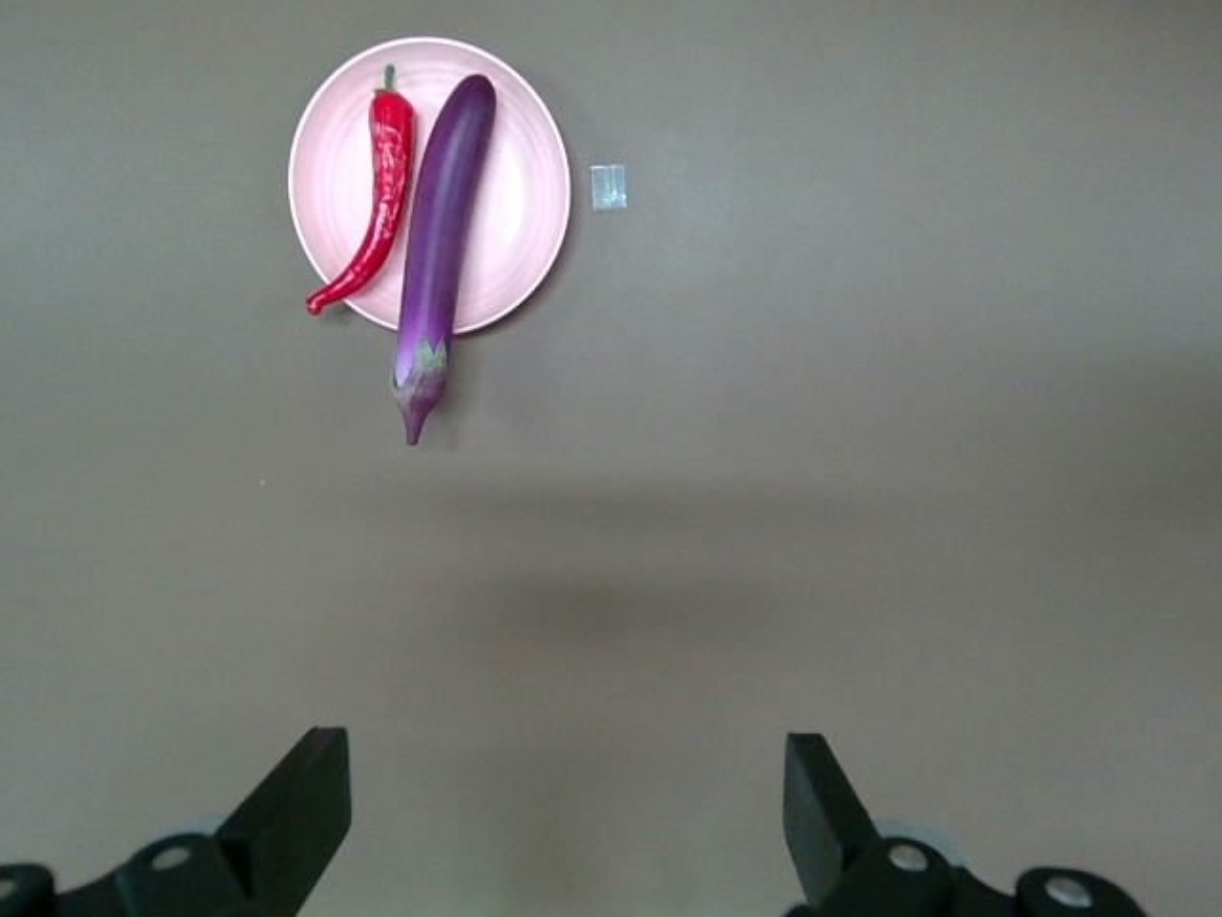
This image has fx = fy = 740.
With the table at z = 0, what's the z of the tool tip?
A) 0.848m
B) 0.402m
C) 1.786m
B
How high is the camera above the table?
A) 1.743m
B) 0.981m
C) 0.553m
C
